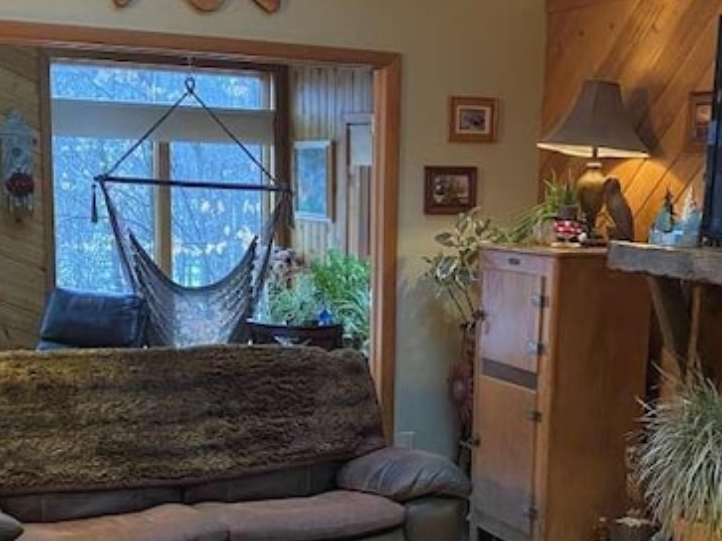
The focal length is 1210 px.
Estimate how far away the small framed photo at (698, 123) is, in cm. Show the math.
Opposite edges: (701, 90), (697, 149)
Physical size ≈ 21.6 cm
Apparent size = √((701 − 697)² + (149 − 90)²) = 59 px
Distance from the camera = focal length × physical size / apparent size = 1210 × 21.6 / 59 = 443.0 cm
